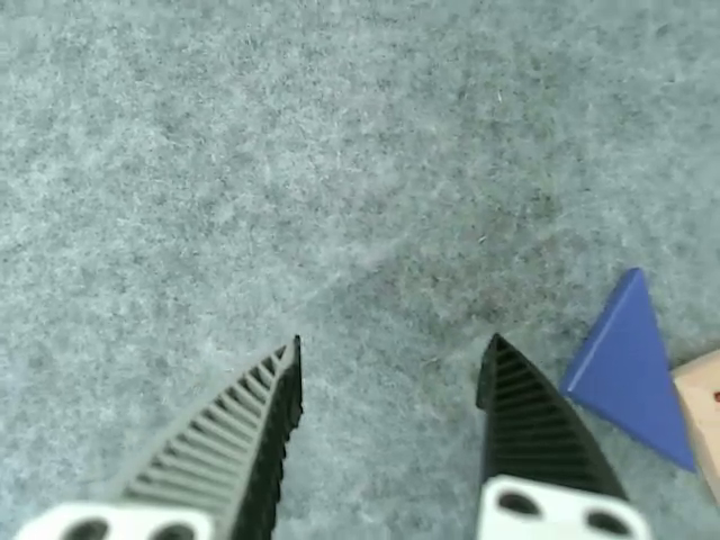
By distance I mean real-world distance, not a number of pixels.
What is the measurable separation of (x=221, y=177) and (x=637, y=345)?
0.127 m

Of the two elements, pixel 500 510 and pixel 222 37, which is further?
pixel 222 37

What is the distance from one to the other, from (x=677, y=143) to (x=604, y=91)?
0.086 feet

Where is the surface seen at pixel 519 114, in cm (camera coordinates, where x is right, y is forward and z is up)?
(4.8, 14.6, 4.3)

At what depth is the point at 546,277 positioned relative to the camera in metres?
0.149

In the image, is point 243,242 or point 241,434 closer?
point 241,434

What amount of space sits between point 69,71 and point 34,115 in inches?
0.63

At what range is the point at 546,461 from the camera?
85 mm

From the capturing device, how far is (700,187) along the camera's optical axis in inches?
5.81

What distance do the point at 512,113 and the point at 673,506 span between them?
0.129 meters

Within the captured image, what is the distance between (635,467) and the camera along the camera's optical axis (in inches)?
5.99

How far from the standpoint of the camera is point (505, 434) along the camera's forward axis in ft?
0.303

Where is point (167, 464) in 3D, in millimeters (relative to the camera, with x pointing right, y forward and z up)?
(-31, 86, -33)

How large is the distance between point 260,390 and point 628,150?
0.399ft

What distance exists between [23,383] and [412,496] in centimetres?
11.7

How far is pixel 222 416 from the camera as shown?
97 mm

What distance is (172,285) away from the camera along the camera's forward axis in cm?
14.7

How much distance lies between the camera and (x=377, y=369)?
149mm

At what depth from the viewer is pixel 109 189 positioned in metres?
0.146

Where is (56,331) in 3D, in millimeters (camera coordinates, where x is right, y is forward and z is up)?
(-84, 147, -19)

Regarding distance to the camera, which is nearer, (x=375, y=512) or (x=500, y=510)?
(x=500, y=510)
